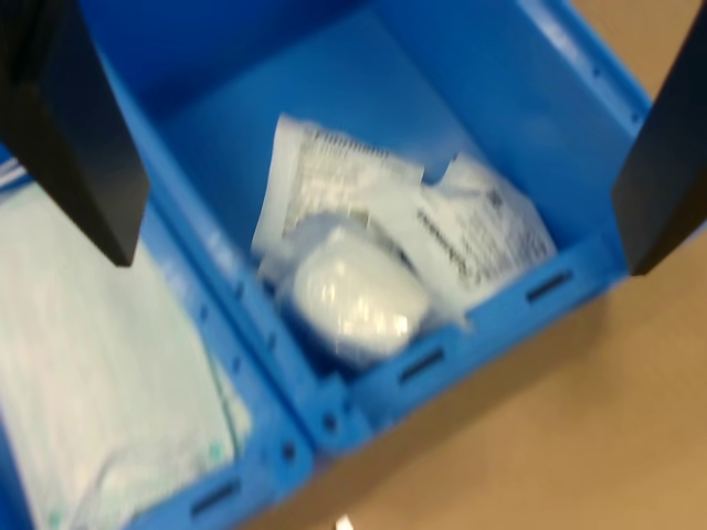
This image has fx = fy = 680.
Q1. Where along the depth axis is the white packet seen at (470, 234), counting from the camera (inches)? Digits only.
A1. 11

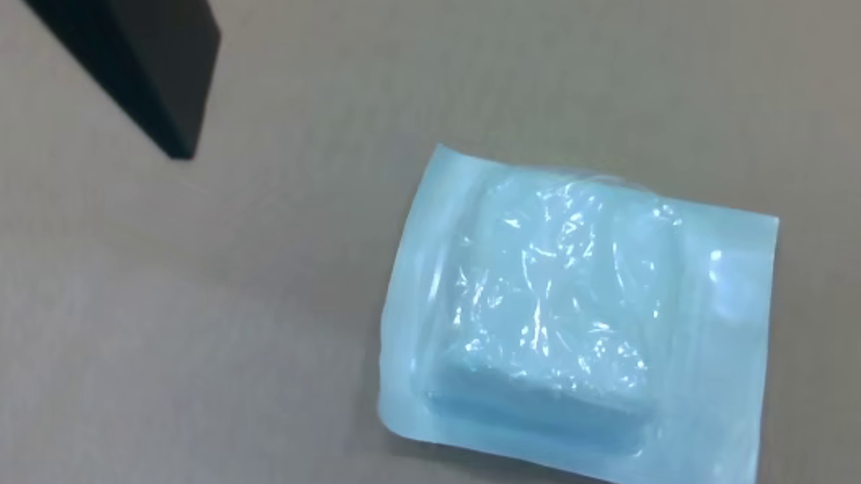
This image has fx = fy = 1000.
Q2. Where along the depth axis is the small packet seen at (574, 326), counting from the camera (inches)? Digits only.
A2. 8

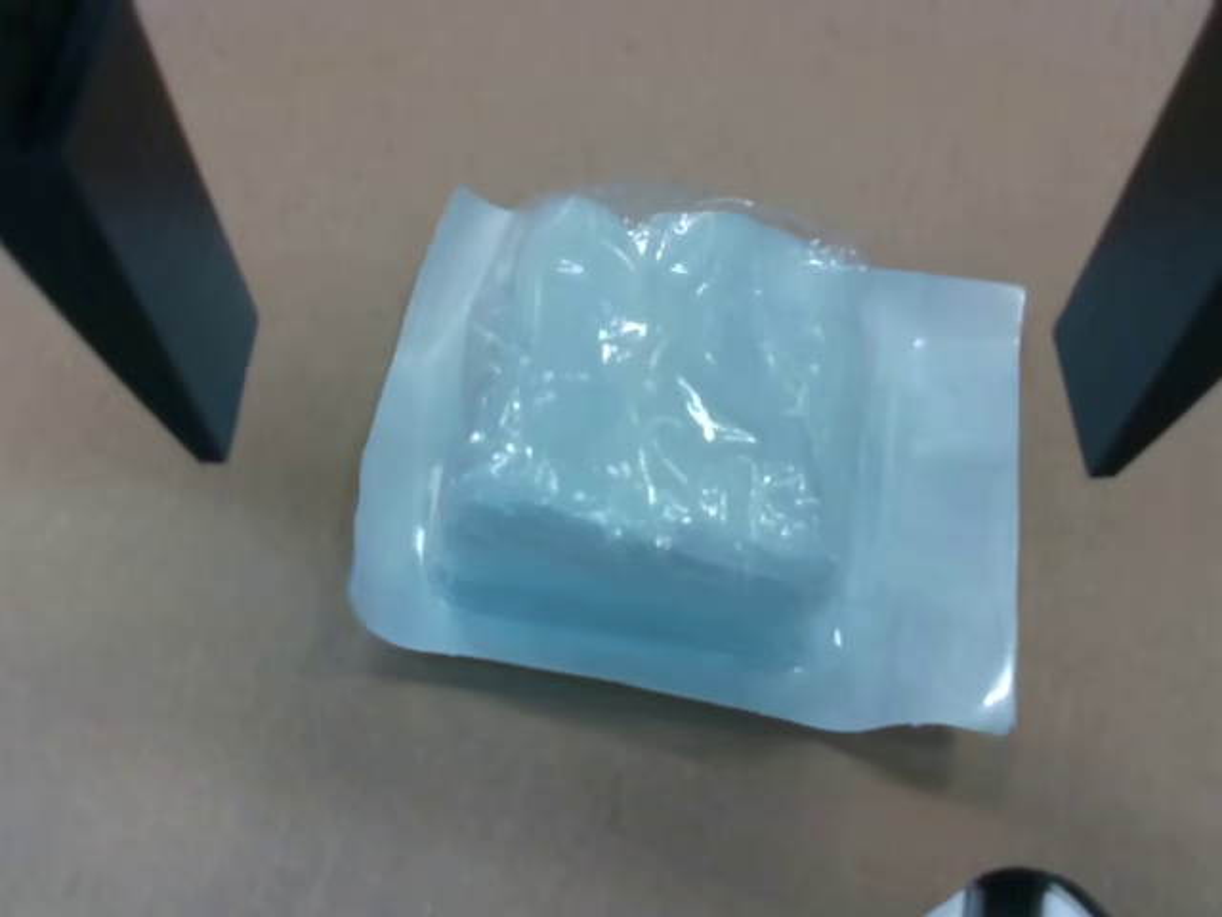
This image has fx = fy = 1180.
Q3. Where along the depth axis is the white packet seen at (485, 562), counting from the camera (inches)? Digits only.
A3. 6

